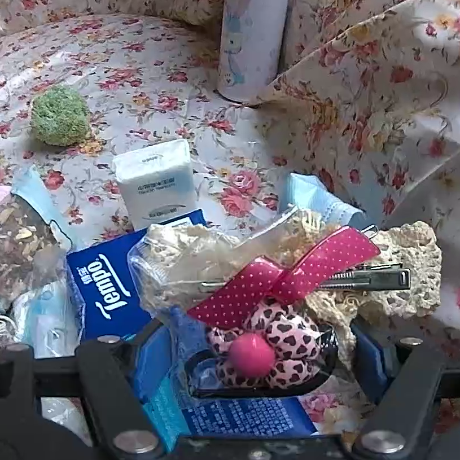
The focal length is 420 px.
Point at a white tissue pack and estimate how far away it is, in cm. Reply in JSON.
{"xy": [158, 179], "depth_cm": 27.1}
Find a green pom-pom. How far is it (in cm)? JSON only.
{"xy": [60, 122], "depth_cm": 35.9}
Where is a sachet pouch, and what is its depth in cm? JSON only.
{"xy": [8, 241], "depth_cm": 24.7}
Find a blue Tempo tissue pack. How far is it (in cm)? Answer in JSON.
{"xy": [106, 287], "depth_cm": 22.5}
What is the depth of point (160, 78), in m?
0.47
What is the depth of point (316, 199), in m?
0.24
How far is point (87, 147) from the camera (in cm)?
38.9
